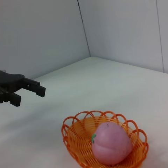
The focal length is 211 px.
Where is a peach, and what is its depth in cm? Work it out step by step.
Position in the image: (111, 142)
Opposite edges: (94, 154), (126, 132)
Apparent size = √((126 − 94)² + (154 − 132)²) = 39 px
Real size ≈ 6.2 cm
Distance = focal length × real size / apparent size = 211 × 6.2 / 39 = 33.5 cm
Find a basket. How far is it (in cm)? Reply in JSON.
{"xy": [76, 130], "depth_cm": 41.4}
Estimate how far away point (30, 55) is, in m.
0.870
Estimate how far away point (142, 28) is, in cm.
63.0
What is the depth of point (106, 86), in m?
0.611
